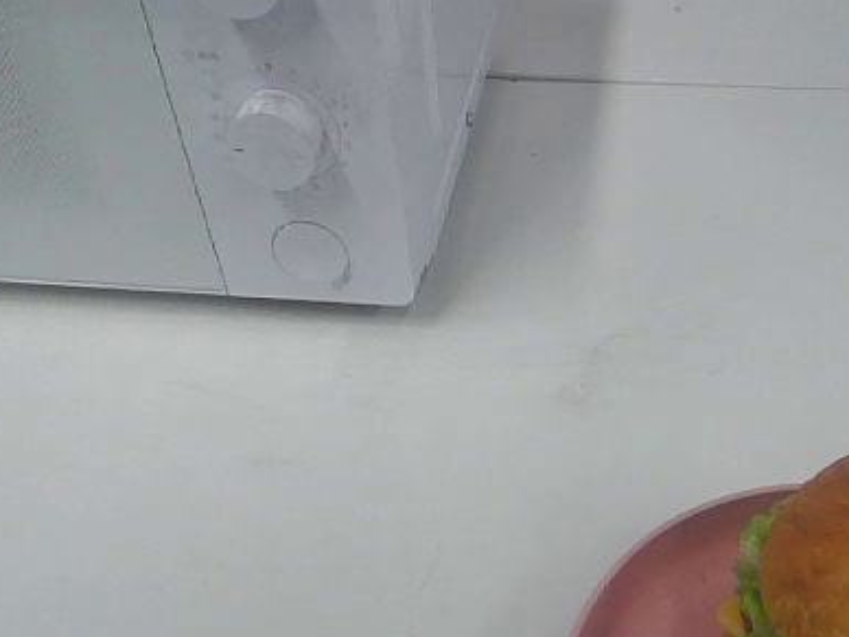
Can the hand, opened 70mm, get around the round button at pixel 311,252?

yep

